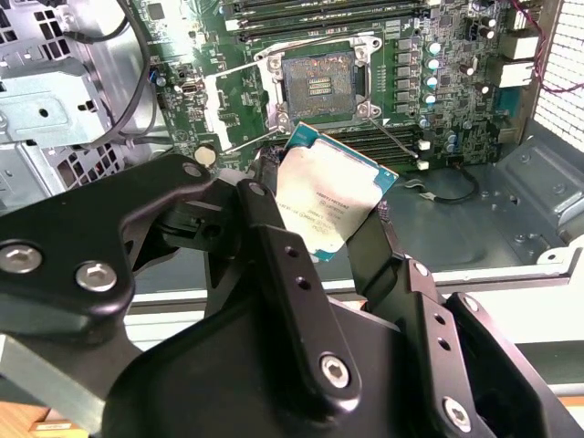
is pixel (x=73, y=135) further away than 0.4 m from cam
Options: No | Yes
No
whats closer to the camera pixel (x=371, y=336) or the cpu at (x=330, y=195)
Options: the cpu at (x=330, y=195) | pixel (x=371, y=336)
pixel (x=371, y=336)
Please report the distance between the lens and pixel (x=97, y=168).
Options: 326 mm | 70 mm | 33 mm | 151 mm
326 mm
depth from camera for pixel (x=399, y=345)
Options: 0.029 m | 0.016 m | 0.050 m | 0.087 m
0.087 m
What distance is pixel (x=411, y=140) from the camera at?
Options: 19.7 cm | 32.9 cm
32.9 cm
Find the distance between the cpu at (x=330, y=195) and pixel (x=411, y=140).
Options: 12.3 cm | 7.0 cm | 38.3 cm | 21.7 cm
21.7 cm
